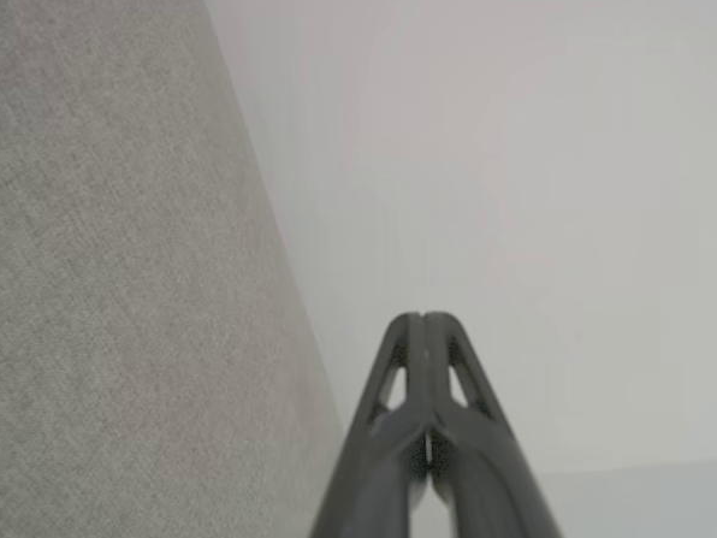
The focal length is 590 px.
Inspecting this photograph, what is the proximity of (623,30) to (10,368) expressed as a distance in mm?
418

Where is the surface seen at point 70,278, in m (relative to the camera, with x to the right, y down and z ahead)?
(-0.096, 0.003, 0.210)

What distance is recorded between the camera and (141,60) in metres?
0.266

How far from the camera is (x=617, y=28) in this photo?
40.4 cm

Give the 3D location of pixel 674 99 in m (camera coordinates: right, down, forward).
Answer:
(0.242, -0.131, 0.425)

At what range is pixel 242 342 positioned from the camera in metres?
0.333

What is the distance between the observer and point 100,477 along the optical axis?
215 millimetres

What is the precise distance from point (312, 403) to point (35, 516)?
26.5cm

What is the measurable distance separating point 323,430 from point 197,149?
253mm

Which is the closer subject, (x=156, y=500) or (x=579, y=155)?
(x=156, y=500)

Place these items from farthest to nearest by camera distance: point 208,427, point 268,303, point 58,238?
point 268,303 > point 208,427 > point 58,238

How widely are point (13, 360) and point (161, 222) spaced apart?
3.71 inches

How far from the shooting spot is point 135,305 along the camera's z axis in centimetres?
24.1

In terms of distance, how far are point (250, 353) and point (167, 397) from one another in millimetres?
88

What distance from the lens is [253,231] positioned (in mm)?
370

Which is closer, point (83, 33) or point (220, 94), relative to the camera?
point (83, 33)

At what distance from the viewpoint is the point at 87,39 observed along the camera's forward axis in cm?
23.1

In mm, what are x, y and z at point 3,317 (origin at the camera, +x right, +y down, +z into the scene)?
(-103, 14, 183)

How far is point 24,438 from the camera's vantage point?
188 mm

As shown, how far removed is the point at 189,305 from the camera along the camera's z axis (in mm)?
281

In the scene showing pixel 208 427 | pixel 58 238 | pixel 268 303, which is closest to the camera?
pixel 58 238

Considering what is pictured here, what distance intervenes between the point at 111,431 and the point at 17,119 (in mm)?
109

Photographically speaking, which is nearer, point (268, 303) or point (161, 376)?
point (161, 376)
